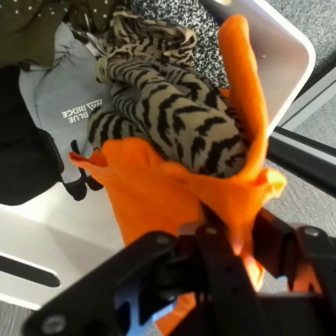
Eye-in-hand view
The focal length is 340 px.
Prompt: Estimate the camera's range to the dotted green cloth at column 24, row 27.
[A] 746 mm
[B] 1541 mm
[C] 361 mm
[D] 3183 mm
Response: C

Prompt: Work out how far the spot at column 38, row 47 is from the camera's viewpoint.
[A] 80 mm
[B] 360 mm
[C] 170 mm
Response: B

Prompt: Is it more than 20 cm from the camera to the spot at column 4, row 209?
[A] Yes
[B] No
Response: A

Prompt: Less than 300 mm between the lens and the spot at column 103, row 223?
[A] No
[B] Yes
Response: A

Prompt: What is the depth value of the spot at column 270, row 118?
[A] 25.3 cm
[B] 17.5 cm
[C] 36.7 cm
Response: C

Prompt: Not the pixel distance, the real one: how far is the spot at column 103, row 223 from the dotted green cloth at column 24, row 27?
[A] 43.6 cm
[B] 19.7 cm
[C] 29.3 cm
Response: C

